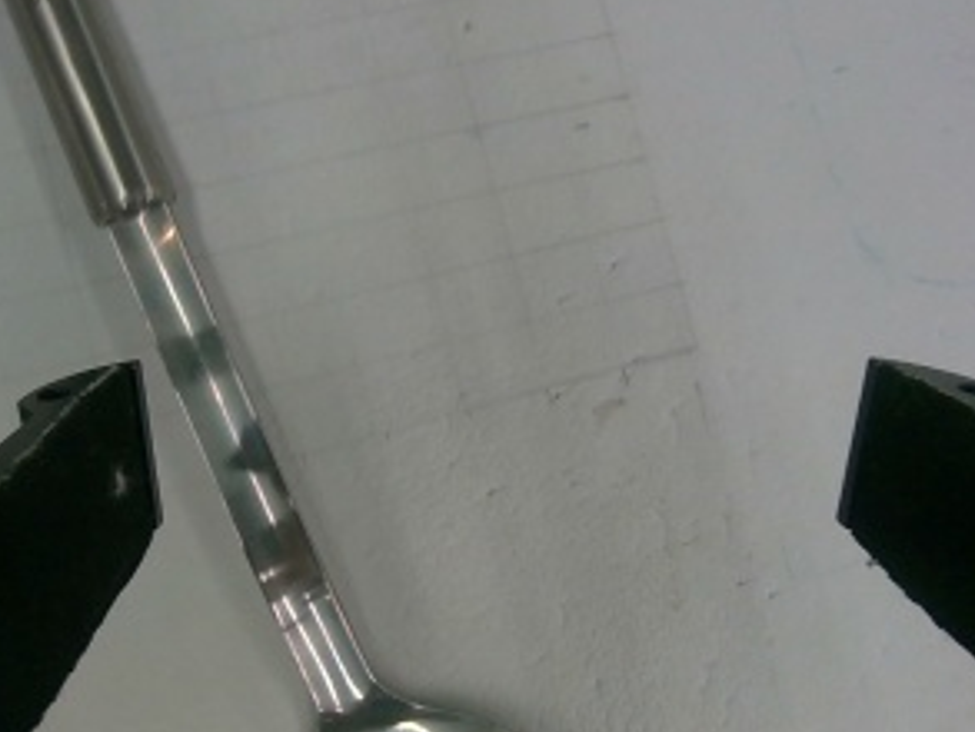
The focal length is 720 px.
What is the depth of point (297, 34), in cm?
20.5
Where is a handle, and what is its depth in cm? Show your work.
Position in the image: (121, 181)
Edges: (45, 95), (116, 67)
Apparent span = sqrt((116 - 45)^2 + (95 - 67)^2) = 76 px
Physical span ≈ 2.0 cm
Depth = focal length * physical span / apparent span = 720 * 2.0 / 76 = 18.9 cm
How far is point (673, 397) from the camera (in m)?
0.215
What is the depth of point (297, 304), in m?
0.203
